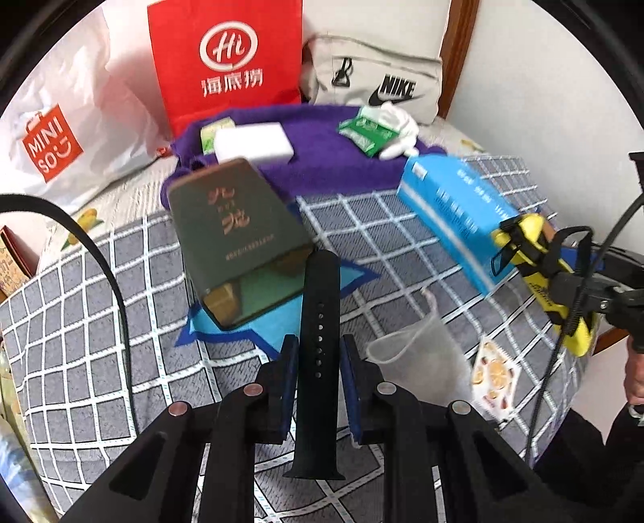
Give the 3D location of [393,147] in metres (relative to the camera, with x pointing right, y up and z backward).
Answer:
(0.103, 0.179, -0.291)

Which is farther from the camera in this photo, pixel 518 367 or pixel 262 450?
pixel 518 367

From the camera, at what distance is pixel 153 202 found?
250 mm

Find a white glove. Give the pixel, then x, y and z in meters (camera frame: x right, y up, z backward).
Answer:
[402,128], at (0.119, 0.213, -0.287)

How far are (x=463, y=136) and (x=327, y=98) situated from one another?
359 mm

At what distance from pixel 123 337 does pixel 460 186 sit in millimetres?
345

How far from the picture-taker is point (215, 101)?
11.51 inches

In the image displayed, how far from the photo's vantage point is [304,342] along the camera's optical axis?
0.403 feet

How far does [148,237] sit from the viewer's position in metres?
0.204

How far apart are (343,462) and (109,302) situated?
23.9 centimetres

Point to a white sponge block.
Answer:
(253, 143)

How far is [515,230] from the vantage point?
10.2 cm

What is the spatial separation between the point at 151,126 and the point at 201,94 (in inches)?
3.71

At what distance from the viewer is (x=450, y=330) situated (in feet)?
0.605

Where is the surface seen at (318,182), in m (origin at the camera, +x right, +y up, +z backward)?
(0.001, 0.103, -0.246)

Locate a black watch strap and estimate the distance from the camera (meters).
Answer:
(319, 322), 0.129 meters

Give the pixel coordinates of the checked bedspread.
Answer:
(100, 322)

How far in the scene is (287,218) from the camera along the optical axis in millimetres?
157

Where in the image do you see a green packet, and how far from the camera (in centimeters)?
(366,133), 30.3 centimeters

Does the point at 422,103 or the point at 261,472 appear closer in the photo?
the point at 261,472

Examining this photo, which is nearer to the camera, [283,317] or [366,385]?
[366,385]

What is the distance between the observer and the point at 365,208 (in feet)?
0.840
